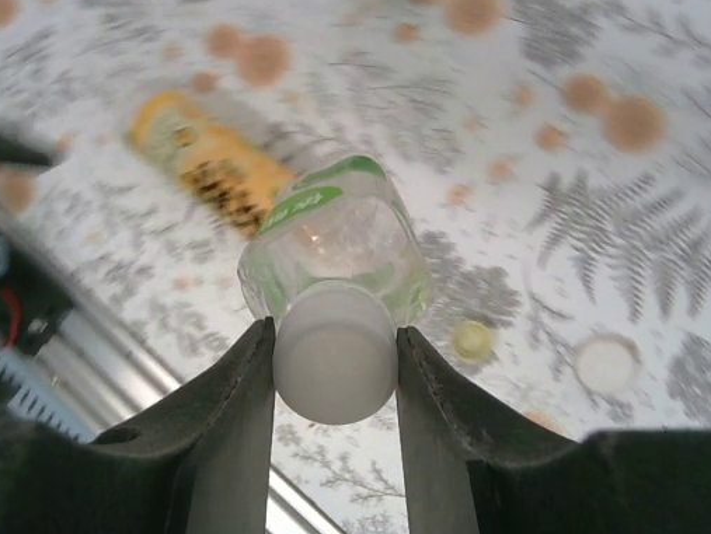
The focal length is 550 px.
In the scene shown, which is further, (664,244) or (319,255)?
(664,244)

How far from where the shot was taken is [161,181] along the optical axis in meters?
0.475

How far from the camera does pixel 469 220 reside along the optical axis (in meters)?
0.417

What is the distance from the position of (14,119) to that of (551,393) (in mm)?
531

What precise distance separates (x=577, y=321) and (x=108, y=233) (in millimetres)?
395

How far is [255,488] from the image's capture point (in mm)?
107

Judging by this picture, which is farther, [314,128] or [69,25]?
[69,25]

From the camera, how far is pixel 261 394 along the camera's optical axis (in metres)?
0.112

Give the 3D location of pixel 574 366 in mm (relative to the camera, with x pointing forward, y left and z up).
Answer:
(397, -157, -71)

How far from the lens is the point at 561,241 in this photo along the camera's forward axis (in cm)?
40.2

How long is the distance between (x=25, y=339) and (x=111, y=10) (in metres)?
0.309

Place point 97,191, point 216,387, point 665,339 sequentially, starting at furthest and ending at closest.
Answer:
point 97,191
point 665,339
point 216,387

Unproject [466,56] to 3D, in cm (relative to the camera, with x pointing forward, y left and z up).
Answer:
(42.2, -8.5, 16.1)

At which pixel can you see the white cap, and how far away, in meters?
(333, 370), 0.135 meters

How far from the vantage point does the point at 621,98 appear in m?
0.397

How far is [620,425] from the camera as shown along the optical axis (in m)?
0.389

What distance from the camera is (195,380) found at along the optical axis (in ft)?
0.328

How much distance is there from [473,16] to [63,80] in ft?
1.215
